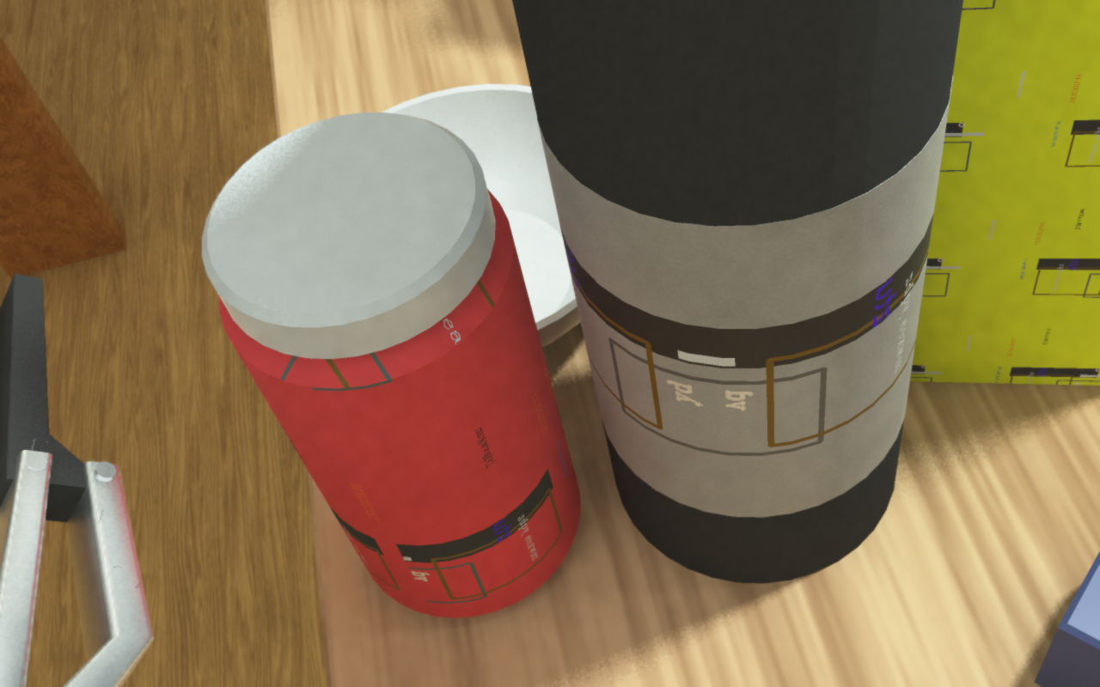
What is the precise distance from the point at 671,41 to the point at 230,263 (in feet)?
0.375

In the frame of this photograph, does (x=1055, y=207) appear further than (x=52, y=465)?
Yes

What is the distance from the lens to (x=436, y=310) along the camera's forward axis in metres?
0.258

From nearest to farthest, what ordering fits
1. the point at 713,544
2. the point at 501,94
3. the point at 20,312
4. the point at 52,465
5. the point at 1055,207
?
1. the point at 52,465
2. the point at 20,312
3. the point at 1055,207
4. the point at 713,544
5. the point at 501,94

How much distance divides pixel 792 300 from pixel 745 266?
16 mm

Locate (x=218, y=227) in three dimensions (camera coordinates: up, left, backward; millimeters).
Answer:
(26, 74, -270)

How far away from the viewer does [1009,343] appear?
36.5 centimetres

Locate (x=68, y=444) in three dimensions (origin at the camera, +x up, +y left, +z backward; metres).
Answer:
(-0.128, 0.610, -1.523)

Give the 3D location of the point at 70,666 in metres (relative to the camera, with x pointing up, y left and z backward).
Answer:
(-0.358, 0.530, -1.331)

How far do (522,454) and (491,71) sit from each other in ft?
0.822

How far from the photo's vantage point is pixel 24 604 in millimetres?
239

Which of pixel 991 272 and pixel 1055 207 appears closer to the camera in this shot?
pixel 1055 207

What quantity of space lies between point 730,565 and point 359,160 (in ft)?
0.523

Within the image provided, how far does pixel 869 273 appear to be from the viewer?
0.831 ft

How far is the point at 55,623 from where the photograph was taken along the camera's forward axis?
53.82 inches

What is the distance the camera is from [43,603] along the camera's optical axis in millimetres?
1386

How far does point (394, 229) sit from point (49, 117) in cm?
145.3

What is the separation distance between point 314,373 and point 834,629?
0.171 m

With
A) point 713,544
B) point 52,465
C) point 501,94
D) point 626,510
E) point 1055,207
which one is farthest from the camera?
point 501,94

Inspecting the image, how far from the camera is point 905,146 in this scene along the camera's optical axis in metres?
0.230

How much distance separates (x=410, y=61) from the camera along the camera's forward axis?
52.6 centimetres

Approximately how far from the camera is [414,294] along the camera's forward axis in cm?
25.1

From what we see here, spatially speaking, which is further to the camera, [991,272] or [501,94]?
[501,94]
